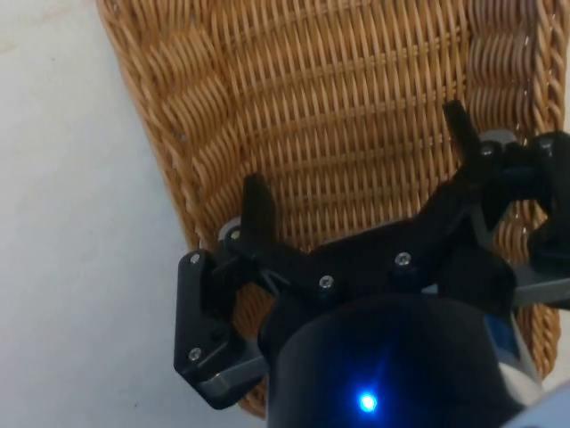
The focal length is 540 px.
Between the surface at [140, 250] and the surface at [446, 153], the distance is 19.9 cm.
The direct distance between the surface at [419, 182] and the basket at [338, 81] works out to 7.5 cm.
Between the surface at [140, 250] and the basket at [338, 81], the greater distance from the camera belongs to the surface at [140, 250].
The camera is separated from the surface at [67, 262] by 36.0 cm.
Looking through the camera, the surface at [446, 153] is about 30.1 cm away.
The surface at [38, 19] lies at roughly 28.5 cm from the camera.
